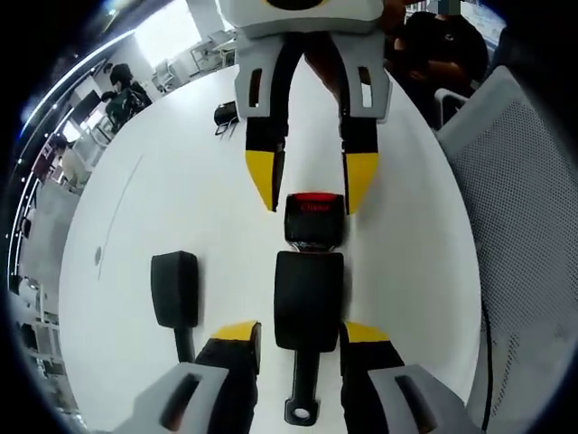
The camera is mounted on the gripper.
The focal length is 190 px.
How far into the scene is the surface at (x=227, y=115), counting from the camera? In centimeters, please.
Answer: 25.1
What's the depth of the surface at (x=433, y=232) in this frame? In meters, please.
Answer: 0.156
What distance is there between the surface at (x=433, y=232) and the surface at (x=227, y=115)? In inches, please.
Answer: 12.8
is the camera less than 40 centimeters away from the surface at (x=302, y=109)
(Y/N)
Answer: Y
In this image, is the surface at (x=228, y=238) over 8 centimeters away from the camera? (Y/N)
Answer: Y
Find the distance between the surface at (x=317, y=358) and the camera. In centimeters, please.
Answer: 12.6
